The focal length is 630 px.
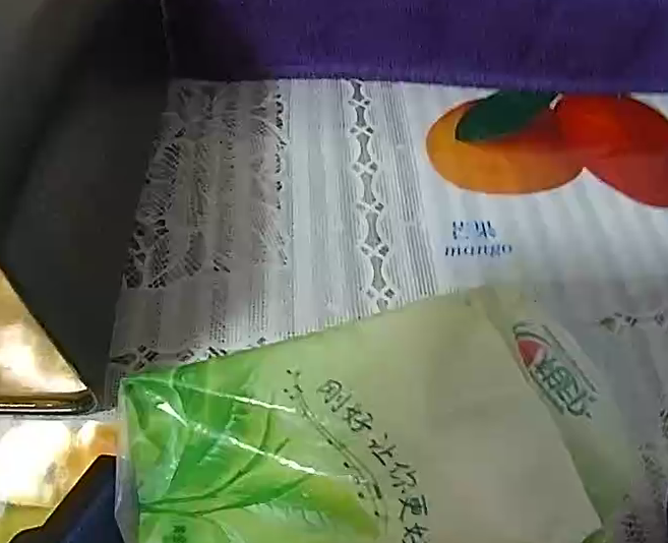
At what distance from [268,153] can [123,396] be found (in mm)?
88

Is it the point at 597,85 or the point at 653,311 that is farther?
the point at 597,85

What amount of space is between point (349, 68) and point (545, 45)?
6.1 centimetres

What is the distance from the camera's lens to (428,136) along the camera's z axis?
17.1 centimetres

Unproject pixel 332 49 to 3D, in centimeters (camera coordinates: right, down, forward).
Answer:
(-0.1, -6.7, 18.1)

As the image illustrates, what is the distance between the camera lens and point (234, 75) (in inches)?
7.45

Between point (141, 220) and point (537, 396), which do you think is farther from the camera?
point (141, 220)

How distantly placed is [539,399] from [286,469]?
0.132 feet

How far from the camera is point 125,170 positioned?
0.14m

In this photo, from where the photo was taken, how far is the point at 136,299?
142 mm

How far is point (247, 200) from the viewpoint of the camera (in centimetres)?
15.8

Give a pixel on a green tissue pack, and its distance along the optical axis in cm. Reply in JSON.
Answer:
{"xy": [359, 485], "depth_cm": 8.8}

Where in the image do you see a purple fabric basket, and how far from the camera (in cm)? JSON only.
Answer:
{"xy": [420, 17], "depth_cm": 17.1}

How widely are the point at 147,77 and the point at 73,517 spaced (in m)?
0.11

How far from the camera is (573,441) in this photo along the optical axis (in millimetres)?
90

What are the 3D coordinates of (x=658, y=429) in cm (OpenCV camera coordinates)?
(6.8, 3.3, 11.6)

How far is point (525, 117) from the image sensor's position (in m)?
0.18

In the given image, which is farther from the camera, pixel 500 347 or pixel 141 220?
pixel 141 220

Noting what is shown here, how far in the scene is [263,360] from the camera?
0.337 feet
